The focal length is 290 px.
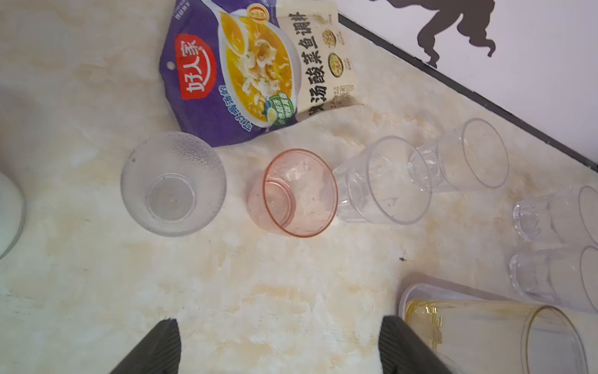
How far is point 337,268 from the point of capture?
0.34m

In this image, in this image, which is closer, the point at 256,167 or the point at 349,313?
the point at 256,167

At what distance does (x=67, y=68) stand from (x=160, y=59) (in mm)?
83

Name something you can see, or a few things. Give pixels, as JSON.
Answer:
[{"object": "frosted clear glass", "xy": [173, 183]}]

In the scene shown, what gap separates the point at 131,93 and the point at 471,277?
19.57 inches

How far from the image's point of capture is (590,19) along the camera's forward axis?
43.3cm

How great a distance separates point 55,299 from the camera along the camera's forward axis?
22.0 centimetres

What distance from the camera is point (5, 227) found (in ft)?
0.62

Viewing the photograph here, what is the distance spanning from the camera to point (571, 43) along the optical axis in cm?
47.0

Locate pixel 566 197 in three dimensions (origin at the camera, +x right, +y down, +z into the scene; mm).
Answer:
(392, 14, 458)

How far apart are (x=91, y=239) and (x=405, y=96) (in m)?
0.44

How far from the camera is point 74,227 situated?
0.763 feet

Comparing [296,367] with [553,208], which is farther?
[553,208]

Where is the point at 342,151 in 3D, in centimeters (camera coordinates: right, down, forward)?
(5.4, -4.5, 37.9)

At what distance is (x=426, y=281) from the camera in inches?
15.86

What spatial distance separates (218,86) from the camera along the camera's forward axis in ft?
1.01

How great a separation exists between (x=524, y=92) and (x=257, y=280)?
1.961 ft

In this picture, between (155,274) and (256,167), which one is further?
(256,167)
